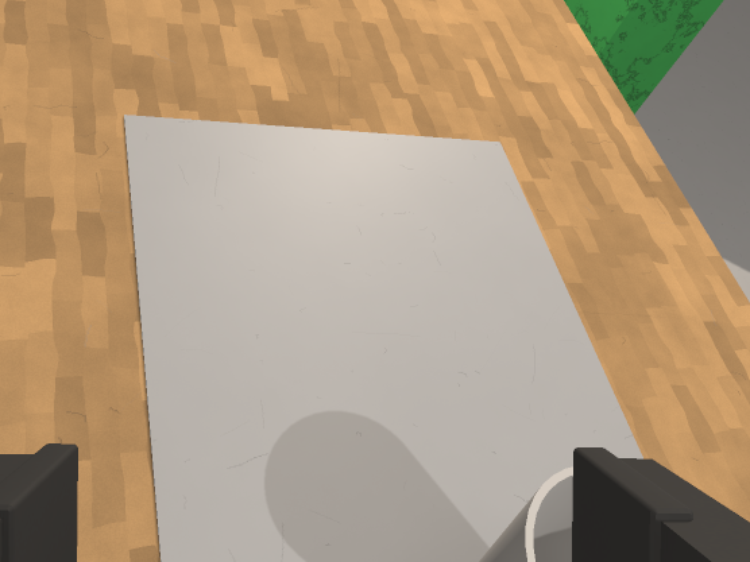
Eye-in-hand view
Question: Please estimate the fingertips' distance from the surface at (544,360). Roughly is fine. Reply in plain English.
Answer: 35 cm away.

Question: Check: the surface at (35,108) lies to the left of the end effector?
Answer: Yes.

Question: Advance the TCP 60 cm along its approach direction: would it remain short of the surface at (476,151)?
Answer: No.

